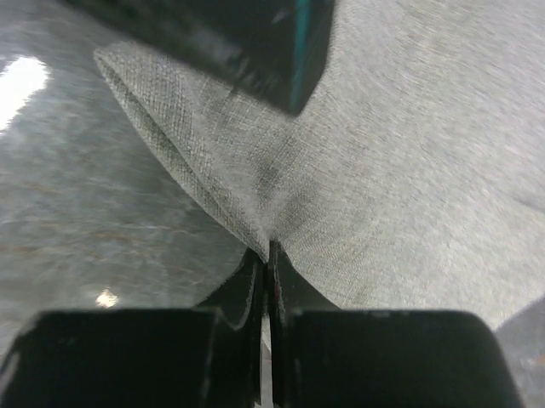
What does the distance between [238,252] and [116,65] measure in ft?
0.295

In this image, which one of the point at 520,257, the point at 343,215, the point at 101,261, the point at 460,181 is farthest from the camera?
the point at 520,257

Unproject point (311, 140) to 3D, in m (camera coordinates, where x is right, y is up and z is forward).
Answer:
(0.019, 0.030, 0.154)

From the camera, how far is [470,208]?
0.644ft

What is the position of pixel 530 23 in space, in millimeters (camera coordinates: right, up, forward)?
(141, 99, 179)

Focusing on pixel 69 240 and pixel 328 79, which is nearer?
pixel 69 240

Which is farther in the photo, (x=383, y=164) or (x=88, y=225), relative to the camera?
(x=383, y=164)

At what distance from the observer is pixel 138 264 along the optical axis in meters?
0.140

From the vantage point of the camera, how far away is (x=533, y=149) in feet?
0.659

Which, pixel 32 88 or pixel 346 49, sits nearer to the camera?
pixel 32 88

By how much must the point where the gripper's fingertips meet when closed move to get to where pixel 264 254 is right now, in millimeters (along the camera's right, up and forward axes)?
(-1, 2, -22)

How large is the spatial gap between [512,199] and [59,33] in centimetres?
24.8

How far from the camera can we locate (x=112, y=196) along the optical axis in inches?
5.13

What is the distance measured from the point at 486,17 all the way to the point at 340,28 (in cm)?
8.7

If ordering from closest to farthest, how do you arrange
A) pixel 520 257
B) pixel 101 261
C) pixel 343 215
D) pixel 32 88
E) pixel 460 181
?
pixel 32 88, pixel 101 261, pixel 343 215, pixel 460 181, pixel 520 257

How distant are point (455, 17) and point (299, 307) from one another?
0.169m

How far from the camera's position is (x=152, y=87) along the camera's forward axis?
0.119 metres

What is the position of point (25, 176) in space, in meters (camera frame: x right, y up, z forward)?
(-0.088, 0.010, 0.118)

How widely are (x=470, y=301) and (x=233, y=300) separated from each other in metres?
0.191

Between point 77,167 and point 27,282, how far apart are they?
0.049 meters

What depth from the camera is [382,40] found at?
155mm

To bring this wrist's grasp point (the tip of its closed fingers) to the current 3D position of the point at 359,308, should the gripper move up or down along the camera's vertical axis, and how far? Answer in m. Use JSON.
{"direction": "down", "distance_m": 0.037}

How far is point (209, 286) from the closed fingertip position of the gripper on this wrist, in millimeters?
32

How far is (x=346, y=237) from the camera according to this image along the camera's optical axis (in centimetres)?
17.3

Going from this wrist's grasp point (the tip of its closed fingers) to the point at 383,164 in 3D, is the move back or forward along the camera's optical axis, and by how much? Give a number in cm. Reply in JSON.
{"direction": "forward", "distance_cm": 2.1}

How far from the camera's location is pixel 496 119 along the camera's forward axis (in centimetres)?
18.9

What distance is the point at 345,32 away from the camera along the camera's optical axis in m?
0.147
